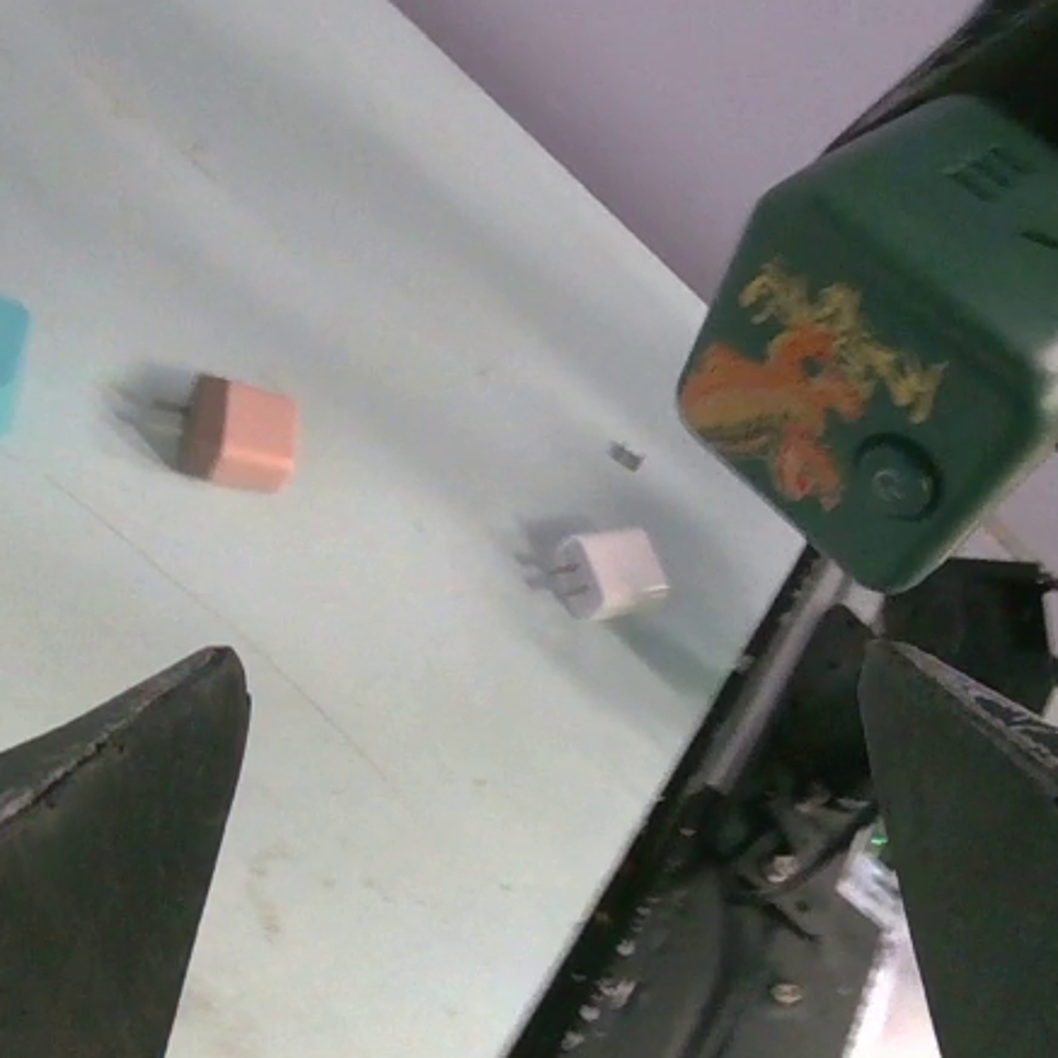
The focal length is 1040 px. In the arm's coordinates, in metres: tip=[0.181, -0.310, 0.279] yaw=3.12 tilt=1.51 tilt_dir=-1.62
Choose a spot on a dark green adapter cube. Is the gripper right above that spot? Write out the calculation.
Dark green adapter cube: pixel (950, 291)
Where the gripper would land: (142, 1014)
Error right in the image ≈ 0.031 m
Error up in the image ≈ 0.041 m
Image right, in the arm's axes = (cos(yaw), sin(yaw)) = (cos(3.12), sin(3.12)) = (-1.000, 0.022)
Image up, in the arm's axes = (-sin(yaw), cos(yaw)) = (-0.022, -1.000)
Move = error right · image right + error up · image up = 0.031 · (-1.000, 0.022) + 0.041 · (-0.022, -1.000) = (-0.032, -0.040) m
Target = tip + move = (0.181, -0.310) + (-0.032, -0.040) = (0.149, -0.350) m
Distance to move = √((-0.032)² + (-0.040)²) = 0.051 m
Lined up (within 0.02 m)? 0.051 ≥ 0.02, so no
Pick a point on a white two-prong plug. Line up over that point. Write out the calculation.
White two-prong plug: pixel (608, 575)
Where the gripper would land: (142, 1014)
Error right in the image ≈ 0.169 m
Error up in the image ≈ 0.214 m
Image right, in the arm's axes = (cos(yaw), sin(yaw)) = (cos(3.12), sin(3.12)) = (-1.000, 0.022)
Image up, in the arm's axes = (-sin(yaw), cos(yaw)) = (-0.022, -1.000)
Move = error right · image right + error up · image up = 0.169 · (-1.000, 0.022) + 0.214 · (-0.022, -1.000) = (-0.174, -0.210) m
Target = tip + move = (0.181, -0.310) + (-0.174, -0.210) = (0.007, -0.520) m
Distance to move = √((-0.174)² + (-0.210)²) = 0.273 m
Lined up to begin with (within 0.02 m)? 0.273 ≥ 0.02, so no
